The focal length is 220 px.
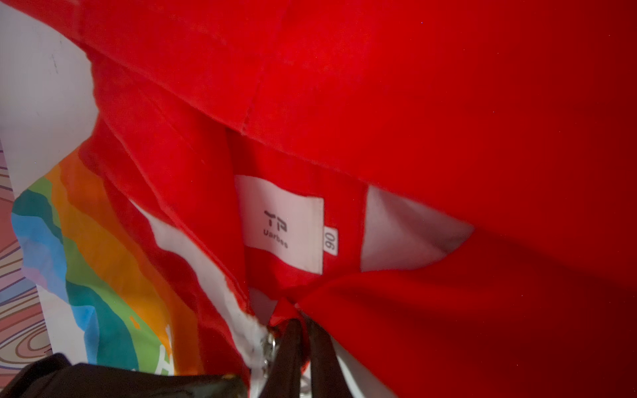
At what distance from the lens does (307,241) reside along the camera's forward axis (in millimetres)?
96

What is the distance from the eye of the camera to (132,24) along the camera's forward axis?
0.229 feet

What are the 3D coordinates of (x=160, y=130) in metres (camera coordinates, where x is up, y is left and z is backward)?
(0.023, 0.055, -0.081)

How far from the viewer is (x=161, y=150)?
0.271 feet

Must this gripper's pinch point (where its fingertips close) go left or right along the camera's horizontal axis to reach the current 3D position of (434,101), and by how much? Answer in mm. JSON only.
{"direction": "right", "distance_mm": 27}

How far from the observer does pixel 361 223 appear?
0.267 feet

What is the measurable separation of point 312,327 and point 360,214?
0.043 metres

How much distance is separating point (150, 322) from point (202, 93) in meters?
0.185

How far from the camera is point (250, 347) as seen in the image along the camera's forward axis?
114mm

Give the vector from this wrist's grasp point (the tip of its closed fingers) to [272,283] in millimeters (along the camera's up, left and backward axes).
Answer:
(12, 20, -15)

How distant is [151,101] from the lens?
81 millimetres

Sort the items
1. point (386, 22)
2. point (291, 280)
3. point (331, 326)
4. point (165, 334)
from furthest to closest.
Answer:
point (165, 334) > point (291, 280) > point (331, 326) > point (386, 22)

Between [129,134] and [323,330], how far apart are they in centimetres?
9.8

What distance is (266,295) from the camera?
11.4 cm

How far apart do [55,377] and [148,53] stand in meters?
0.138

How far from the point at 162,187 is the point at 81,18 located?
2.31 inches

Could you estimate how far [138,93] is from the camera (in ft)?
0.268

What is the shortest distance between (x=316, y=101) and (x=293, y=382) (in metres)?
0.074

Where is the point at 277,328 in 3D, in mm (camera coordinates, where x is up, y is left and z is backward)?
(-56, 16, -104)

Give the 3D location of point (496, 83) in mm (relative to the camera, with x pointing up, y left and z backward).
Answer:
(23, -39, -47)

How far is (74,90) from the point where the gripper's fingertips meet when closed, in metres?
0.261

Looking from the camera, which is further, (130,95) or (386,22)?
(130,95)

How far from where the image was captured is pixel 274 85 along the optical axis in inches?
2.30

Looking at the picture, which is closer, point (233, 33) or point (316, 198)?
point (233, 33)

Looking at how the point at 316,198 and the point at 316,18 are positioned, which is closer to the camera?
the point at 316,18

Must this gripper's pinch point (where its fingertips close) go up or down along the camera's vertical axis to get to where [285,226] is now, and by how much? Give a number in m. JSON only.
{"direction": "up", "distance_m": 0.039}

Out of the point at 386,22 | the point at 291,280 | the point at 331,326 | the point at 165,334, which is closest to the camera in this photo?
the point at 386,22
